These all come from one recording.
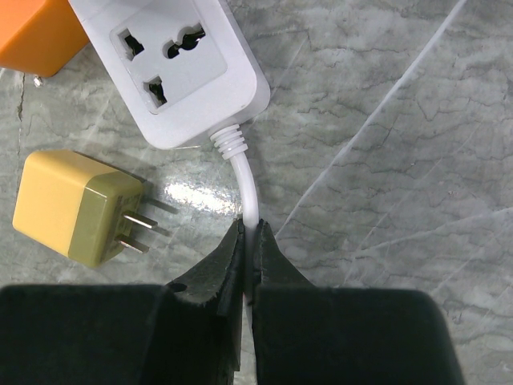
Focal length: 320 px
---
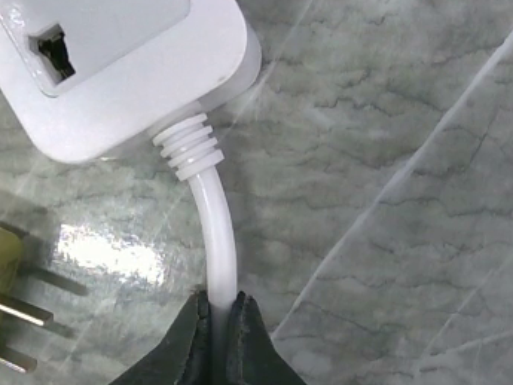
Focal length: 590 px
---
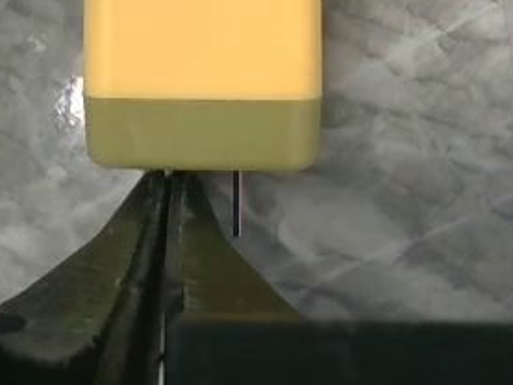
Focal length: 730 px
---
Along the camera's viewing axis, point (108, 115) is 12.4 cm out.
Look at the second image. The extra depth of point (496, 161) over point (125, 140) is 2.5 cm.
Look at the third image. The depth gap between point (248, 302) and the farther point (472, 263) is 6.6 cm.
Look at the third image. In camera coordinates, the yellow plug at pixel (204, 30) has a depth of 12.0 cm.
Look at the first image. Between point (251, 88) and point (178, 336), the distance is 8.6 cm.
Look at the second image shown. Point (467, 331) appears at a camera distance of 14.6 cm.
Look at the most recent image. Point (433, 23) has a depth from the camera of 14.3 cm.
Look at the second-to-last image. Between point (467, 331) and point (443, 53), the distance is 6.8 cm.
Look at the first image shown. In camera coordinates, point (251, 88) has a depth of 11.0 cm.
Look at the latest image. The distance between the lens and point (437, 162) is 14.8 cm.
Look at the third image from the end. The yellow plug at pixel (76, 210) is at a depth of 13.3 cm.
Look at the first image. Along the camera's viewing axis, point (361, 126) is 13.6 cm out.
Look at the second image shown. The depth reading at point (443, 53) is 13.9 cm.
